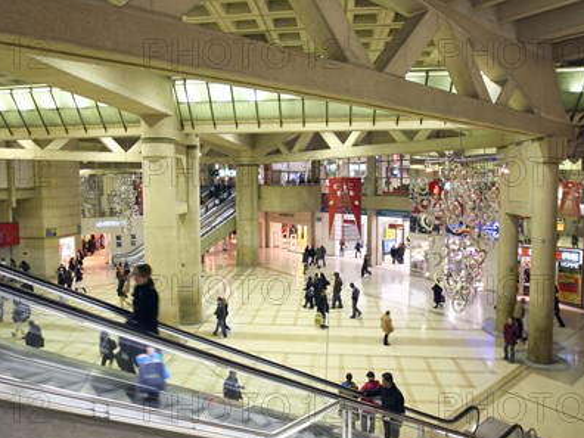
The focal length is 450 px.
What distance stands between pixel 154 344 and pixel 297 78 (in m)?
2.53

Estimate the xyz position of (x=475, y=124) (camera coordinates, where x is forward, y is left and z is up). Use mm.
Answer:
(6438, -2610, 1344)

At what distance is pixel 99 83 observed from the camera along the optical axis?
7378 mm

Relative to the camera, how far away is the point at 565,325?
13.8 m

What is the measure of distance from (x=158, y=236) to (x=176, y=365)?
837 centimetres

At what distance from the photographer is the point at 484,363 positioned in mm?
10665

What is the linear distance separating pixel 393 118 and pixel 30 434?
1149 centimetres

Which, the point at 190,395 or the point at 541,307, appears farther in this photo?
the point at 541,307

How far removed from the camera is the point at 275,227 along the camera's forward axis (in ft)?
101

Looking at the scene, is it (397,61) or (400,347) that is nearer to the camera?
(397,61)

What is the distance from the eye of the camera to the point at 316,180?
2890cm

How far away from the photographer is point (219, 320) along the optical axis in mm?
12145

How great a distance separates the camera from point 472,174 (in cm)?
1205

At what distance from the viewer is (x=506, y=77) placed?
716 centimetres

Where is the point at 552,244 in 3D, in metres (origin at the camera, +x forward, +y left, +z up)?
(10.46, -5.98, -0.57)

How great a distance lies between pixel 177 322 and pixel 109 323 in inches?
417

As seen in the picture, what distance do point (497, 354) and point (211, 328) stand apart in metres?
7.72

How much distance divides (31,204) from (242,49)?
2140 centimetres

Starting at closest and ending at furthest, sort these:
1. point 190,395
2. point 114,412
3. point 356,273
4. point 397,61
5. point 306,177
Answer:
point 114,412, point 190,395, point 397,61, point 356,273, point 306,177

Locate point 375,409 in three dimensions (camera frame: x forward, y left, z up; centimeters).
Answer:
(435, -79, -181)

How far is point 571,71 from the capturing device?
11025mm

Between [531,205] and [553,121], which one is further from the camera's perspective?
[531,205]

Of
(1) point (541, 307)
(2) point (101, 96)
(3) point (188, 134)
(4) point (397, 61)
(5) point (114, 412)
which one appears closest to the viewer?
(5) point (114, 412)
